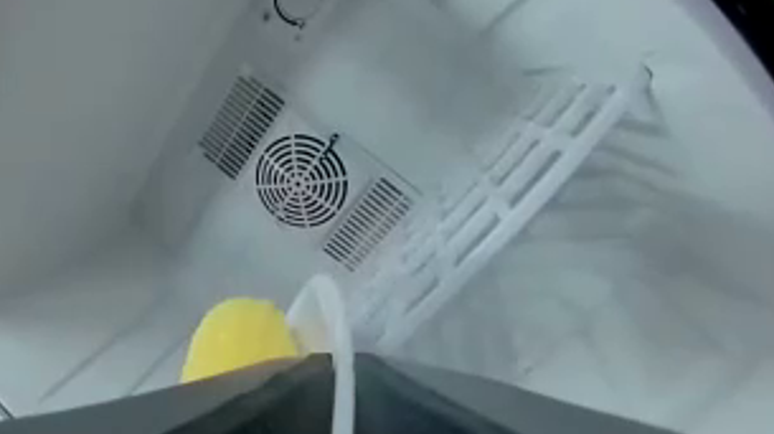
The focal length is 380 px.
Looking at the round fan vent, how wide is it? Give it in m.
0.084 metres
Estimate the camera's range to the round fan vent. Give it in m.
0.324 metres
